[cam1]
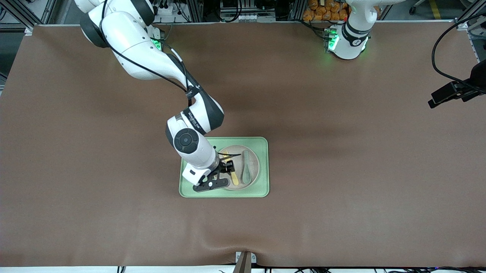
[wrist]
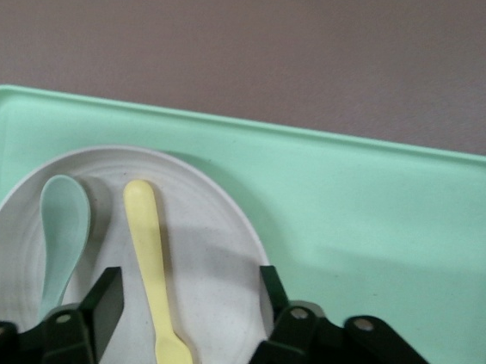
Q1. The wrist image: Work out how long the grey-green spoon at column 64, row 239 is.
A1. approx. 7.8 centimetres

